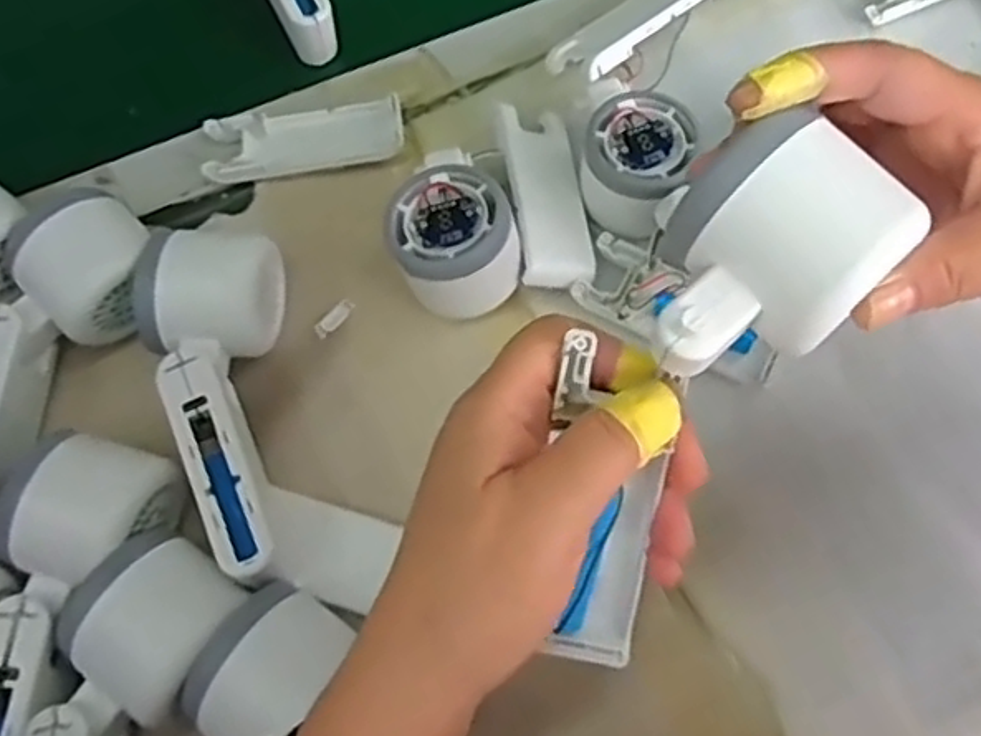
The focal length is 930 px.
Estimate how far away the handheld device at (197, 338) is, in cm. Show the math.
Edges: (232, 231), (232, 577)
Real size ≈ 15.7 cm
Size in pixels = 577 − 231 = 346 px
Depth = focal length × real size / size in pixels = 930 × 15.7 / 346 = 42.2 cm
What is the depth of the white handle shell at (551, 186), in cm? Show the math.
Edges: (507, 104), (541, 289)
Real size ≈ 9.9 cm
Size in pixels = √((541 − 507)² + (289 − 104)²) = 188 px
Depth = focal length × real size / size in pixels = 930 × 9.9 / 188 = 49.0 cm
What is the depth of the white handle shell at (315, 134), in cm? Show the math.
Edges: (201, 166), (404, 142)
Real size ≈ 11.3 cm
Size in pixels = √((404 − 201)² + (166 − 142)²) = 204 px
Depth = focal length × real size / size in pixels = 930 × 11.3 / 204 = 51.5 cm
